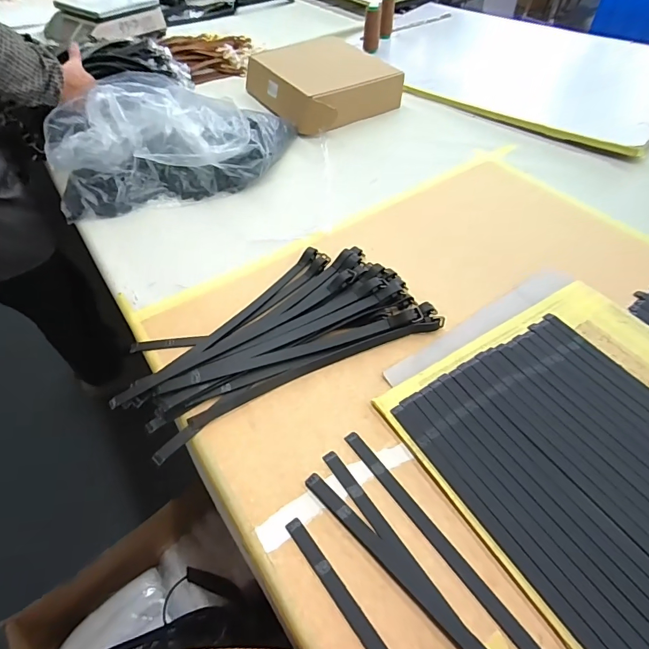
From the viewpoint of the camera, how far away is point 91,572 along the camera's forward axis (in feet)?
2.11

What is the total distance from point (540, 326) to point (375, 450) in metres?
0.30

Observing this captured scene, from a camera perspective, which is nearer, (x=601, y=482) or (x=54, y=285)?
(x=601, y=482)

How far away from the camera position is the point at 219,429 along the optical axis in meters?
0.48

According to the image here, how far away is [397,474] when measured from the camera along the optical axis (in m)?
0.45

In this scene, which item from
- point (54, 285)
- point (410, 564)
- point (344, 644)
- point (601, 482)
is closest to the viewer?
point (344, 644)

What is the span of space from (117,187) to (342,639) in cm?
79.0

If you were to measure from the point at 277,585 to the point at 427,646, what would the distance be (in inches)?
5.63

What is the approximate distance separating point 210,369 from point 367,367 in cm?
20.7

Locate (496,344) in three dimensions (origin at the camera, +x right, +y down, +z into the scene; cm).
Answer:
(23.3, 2.7, 55.3)

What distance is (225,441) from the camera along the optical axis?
0.47 m

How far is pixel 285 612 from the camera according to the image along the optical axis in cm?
36.6

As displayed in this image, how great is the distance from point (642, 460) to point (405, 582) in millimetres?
304

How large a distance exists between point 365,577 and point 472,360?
0.29 meters

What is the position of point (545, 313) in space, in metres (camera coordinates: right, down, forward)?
(0.318, -0.015, 0.589)

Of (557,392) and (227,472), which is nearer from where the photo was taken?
(227,472)

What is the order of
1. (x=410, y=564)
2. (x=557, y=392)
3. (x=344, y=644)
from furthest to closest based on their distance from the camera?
(x=557, y=392)
(x=410, y=564)
(x=344, y=644)

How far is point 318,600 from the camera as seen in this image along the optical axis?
0.37 meters

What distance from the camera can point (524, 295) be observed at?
0.61 m

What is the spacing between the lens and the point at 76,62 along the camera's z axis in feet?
2.94

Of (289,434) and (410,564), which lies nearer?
(410,564)

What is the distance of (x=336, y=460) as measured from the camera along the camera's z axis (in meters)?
0.46

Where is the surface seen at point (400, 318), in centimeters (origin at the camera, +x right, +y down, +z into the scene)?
(10.8, -0.9, 57.7)
